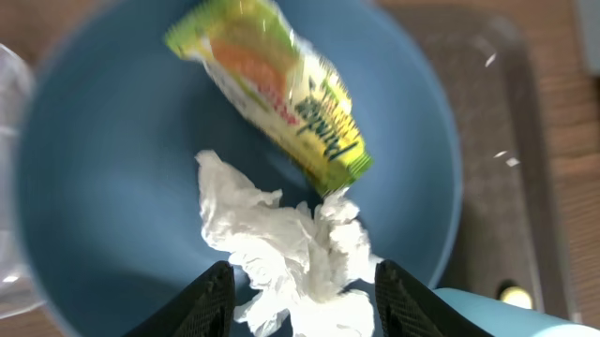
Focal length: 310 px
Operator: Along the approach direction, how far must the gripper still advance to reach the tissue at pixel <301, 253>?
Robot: about 4.6 cm
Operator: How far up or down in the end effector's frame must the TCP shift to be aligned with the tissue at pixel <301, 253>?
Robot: down by 3.1 cm
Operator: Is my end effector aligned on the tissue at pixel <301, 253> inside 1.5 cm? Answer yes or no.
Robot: no
